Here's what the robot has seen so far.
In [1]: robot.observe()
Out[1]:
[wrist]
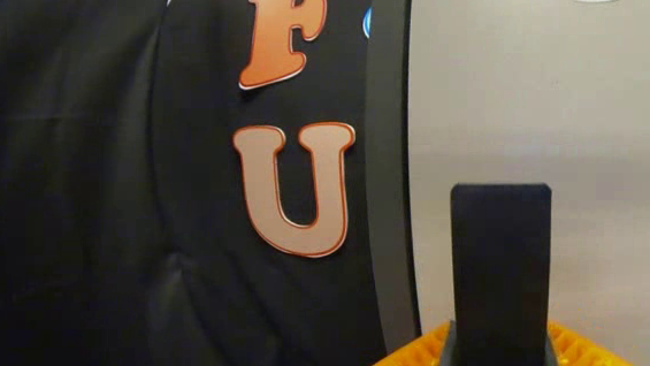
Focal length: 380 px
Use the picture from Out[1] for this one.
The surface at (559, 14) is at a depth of 11.1 centimetres.
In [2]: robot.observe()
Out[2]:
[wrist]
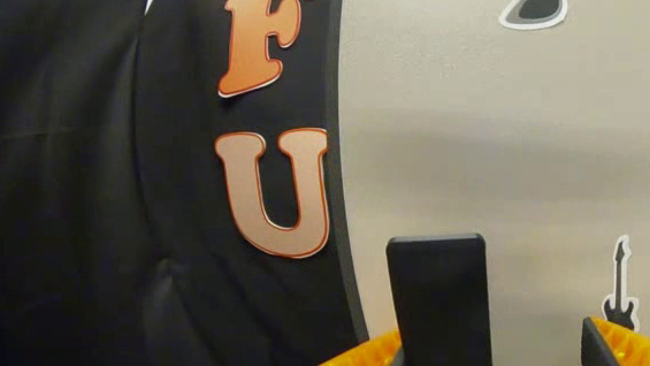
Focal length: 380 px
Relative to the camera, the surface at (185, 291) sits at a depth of 88.0 centimetres.
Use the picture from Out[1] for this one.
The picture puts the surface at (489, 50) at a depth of 12.5 centimetres.
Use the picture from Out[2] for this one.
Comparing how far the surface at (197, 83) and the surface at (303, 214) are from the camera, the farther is the surface at (197, 83).
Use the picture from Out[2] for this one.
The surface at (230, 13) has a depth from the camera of 83.7 centimetres.
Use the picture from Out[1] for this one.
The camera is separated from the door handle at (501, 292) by 10.1 centimetres.
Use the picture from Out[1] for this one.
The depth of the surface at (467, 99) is 13.2 centimetres.
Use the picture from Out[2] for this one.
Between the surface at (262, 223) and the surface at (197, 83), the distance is 41.2 centimetres.
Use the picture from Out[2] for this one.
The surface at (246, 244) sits 79.4 centimetres from the camera.
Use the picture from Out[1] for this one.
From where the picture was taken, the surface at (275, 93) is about 82.4 centimetres away.
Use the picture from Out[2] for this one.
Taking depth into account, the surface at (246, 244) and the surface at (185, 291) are 27.1 centimetres apart.
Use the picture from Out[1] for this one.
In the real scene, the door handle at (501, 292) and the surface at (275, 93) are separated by 78.6 centimetres, point to point.
